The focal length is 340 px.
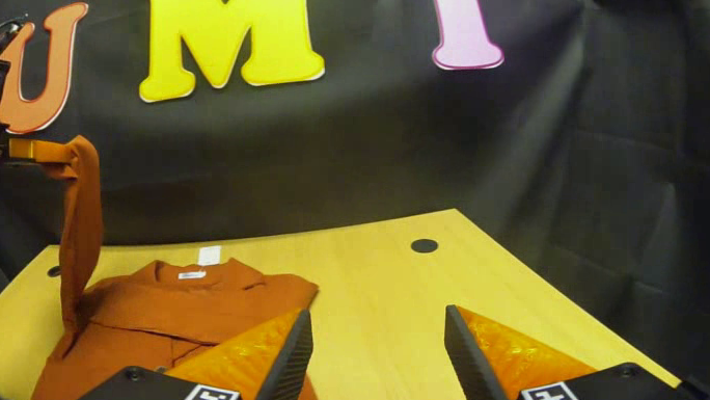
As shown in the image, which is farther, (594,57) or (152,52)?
(594,57)

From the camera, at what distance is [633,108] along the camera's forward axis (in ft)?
1.880

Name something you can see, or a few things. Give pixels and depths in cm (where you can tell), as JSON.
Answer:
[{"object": "sleeve", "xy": [79, 241]}, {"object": "garment", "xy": [170, 314], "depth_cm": 44.4}]

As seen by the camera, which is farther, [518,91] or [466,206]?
[466,206]

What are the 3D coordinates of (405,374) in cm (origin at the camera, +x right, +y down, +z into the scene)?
(5.6, 24.6, 35.5)

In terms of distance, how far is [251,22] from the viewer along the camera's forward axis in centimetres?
51.2

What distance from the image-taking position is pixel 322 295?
0.532 metres

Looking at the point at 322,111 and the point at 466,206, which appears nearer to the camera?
the point at 322,111

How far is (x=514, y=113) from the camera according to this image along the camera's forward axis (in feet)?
2.350

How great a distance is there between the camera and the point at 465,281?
1.730 feet

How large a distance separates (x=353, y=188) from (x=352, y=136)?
0.133 metres

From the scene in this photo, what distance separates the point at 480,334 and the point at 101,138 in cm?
73.1

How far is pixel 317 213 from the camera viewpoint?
2.416 ft

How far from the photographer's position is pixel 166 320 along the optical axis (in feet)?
1.396

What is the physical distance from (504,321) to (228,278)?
468mm

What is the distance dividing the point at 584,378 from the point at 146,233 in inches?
32.57

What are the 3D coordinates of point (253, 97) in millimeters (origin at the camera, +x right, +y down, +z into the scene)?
(-191, -211, 571)

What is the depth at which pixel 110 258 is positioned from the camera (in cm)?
62.6
